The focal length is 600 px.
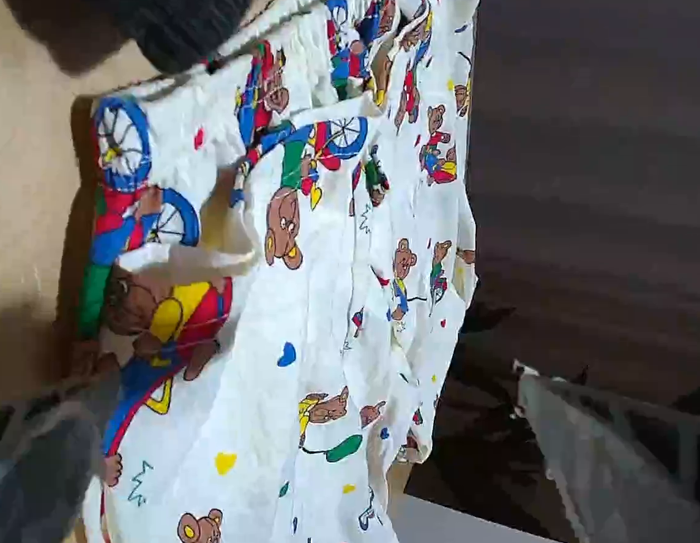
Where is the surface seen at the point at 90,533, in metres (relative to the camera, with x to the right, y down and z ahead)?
(-0.068, 0.070, 0.152)

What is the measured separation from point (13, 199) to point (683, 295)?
54.20 inches

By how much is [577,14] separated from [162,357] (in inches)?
39.87

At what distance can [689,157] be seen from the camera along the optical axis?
1.038 metres

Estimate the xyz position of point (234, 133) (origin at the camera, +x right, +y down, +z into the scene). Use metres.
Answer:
(-0.033, -0.038, 0.164)

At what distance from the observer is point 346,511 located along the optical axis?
395 mm

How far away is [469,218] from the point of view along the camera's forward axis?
523 mm

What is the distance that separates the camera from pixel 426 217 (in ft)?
1.477

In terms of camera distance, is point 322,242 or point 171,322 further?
point 322,242

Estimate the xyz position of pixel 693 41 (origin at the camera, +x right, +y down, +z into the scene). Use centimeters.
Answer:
(56.1, -36.6, 90.3)

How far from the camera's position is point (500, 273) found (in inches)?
54.63

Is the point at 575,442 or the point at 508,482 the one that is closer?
the point at 575,442

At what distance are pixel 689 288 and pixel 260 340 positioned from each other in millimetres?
1276

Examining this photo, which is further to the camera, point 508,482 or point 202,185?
point 508,482

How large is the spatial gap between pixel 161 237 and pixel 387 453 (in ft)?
1.068

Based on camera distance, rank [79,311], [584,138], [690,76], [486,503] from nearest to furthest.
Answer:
1. [79,311]
2. [690,76]
3. [584,138]
4. [486,503]

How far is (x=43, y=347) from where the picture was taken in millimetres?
129

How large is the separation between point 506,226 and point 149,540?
3.946ft

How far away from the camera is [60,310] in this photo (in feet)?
0.430

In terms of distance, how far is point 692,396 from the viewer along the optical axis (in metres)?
1.240

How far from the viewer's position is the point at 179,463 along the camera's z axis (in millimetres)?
170

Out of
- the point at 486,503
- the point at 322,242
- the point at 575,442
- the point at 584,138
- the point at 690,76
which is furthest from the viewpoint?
the point at 486,503

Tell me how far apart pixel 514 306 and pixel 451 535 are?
698mm
